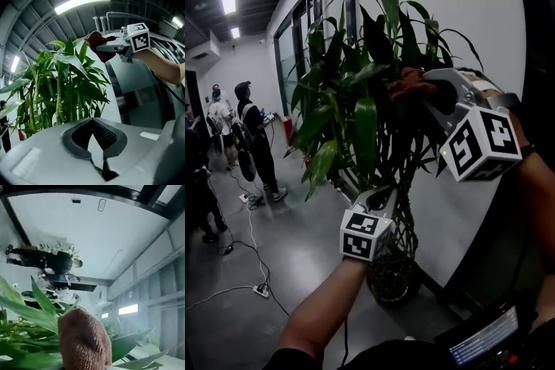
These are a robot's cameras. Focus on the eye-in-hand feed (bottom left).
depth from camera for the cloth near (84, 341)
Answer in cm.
The cloth near (84, 341) sits about 7.8 cm away.
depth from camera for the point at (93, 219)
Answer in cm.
The point at (93, 219) sits about 236.3 cm away.
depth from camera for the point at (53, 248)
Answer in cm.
The point at (53, 248) sits about 318.6 cm away.
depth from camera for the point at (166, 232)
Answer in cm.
The point at (166, 232) sits about 197.4 cm away.
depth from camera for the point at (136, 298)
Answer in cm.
The point at (136, 298) sits about 327.1 cm away.
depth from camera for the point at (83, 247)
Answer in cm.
The point at (83, 247) sits about 318.9 cm away.
